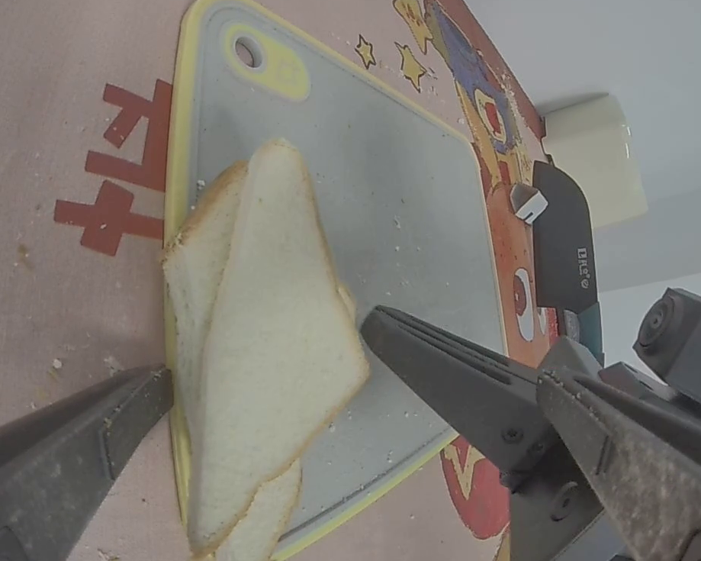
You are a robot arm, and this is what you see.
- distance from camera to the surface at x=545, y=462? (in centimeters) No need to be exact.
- Close to 12 cm.
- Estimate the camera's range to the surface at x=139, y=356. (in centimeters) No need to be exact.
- Close to 10 cm.
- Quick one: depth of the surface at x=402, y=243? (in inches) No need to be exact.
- Somewhere near 8 in.
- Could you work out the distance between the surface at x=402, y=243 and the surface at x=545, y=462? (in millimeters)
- Roughly 119 mm.
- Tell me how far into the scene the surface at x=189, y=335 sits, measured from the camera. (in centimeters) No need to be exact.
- Roughly 9 cm from the viewpoint.
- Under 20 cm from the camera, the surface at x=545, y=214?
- No
